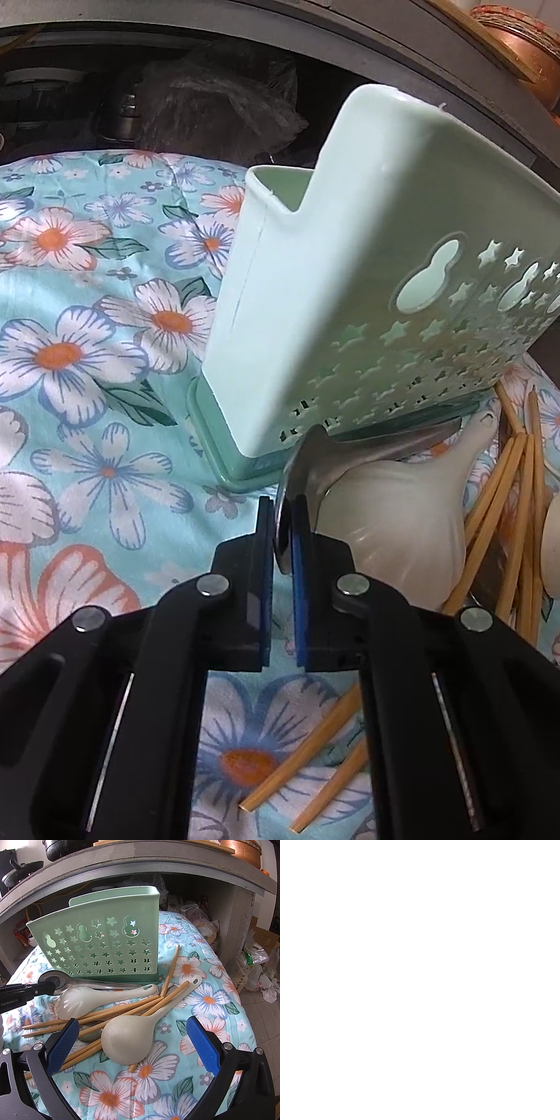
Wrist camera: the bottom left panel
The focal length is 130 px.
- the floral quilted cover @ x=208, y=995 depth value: 0.18 m
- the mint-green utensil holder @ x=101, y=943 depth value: 0.16 m
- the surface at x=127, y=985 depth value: 0.21 m
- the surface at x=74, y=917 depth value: 0.13 m
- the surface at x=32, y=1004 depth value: 0.19 m
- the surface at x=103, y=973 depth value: 0.20 m
